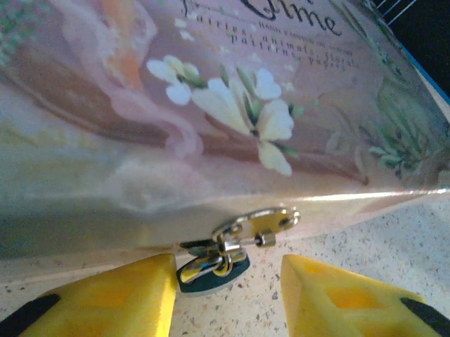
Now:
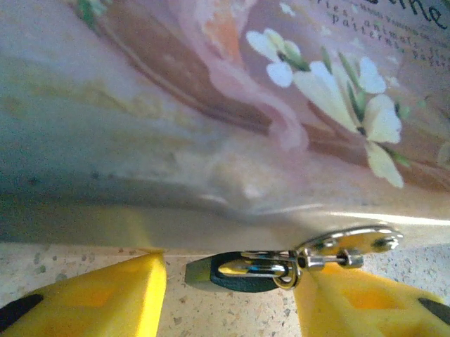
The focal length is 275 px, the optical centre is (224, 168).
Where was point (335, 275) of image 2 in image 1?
moved
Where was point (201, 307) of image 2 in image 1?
hidden
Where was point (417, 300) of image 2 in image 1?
on the gripper
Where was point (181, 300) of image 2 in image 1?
hidden
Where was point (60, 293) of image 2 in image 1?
on the gripper
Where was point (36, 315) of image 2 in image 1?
on the gripper
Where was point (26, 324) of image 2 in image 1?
on the gripper
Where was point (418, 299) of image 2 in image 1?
on the gripper
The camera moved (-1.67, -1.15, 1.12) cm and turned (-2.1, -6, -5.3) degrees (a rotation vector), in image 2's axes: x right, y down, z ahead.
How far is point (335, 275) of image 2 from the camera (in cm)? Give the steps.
In image 1: it moved, so can't triangulate
Estimated depth ≈ 7.4 cm
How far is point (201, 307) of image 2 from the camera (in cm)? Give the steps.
In image 1: hidden, so can't triangulate
Estimated depth ≈ 10.7 cm
